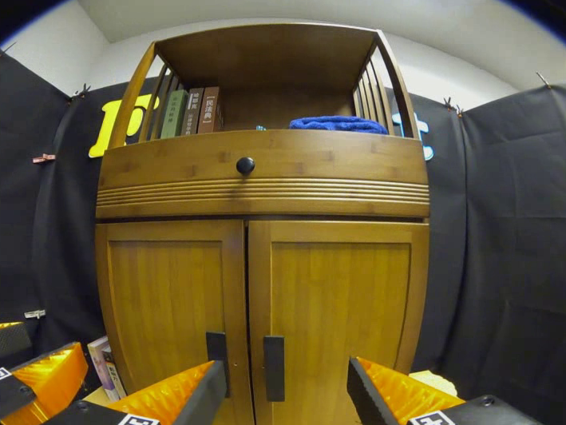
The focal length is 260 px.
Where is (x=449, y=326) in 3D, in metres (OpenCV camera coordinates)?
(0.773, 0.556, 0.877)

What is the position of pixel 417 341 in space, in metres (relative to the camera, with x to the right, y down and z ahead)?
(0.217, 0.224, 0.317)

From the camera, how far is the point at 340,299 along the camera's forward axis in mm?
335

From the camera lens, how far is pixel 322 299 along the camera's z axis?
336 mm

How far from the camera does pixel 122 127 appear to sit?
0.429 m

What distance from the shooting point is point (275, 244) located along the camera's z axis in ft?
1.149

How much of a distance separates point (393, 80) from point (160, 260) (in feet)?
1.941

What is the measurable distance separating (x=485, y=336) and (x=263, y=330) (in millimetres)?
941

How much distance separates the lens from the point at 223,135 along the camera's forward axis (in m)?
0.381

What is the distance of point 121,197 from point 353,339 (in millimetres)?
449

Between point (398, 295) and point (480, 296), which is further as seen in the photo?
point (480, 296)

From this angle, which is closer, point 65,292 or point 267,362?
point 267,362

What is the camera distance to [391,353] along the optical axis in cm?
31.8

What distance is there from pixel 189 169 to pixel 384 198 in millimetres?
295

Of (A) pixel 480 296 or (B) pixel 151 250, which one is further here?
(A) pixel 480 296

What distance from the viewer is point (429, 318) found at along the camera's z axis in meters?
0.876

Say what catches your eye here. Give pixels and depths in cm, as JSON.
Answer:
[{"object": "shoe cabinet", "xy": [263, 194], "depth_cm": 36.0}, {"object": "round dark knob", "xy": [245, 165], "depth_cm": 35.7}]

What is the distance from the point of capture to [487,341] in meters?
0.627
